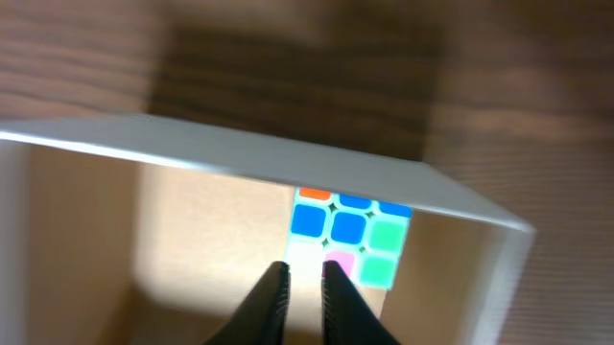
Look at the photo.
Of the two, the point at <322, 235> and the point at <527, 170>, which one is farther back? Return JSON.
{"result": "point at <527, 170>"}
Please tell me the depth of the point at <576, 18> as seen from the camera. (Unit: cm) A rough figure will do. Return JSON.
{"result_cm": 19}
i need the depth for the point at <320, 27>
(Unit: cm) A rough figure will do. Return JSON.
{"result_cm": 19}
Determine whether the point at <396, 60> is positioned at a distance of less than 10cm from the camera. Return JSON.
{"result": false}
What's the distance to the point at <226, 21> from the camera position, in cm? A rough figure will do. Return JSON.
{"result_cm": 19}
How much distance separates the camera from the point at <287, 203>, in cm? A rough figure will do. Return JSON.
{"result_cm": 21}
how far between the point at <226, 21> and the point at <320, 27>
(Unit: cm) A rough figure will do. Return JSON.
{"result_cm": 6}
